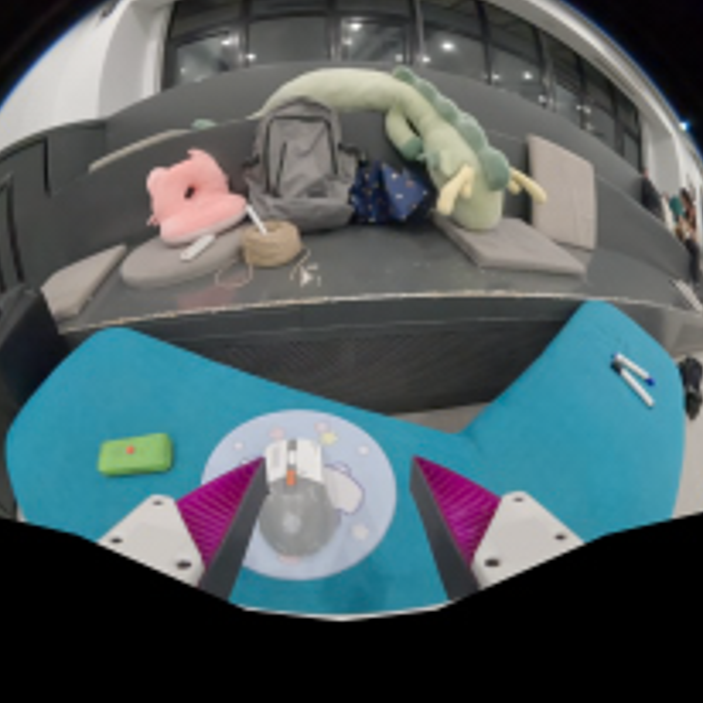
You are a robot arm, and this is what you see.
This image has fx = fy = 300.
How far back from the lens is the surface at (414, 257)? Give it in inches. Use a full sentence.

The estimated depth of the surface at (414, 257) from the camera is 28.6 inches.

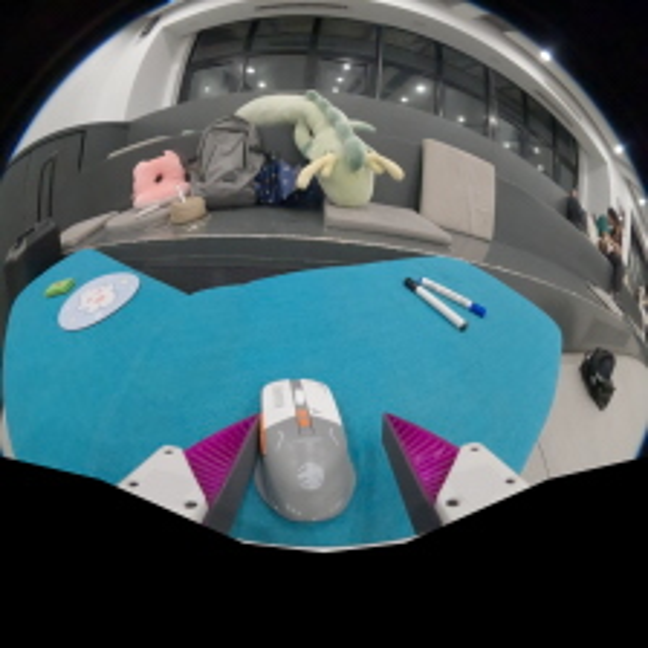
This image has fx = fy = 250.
How far back from the lens is the surface at (131, 218)? Give it in inches. Use a full sentence.

The estimated depth of the surface at (131, 218) from the camera is 28.7 inches.

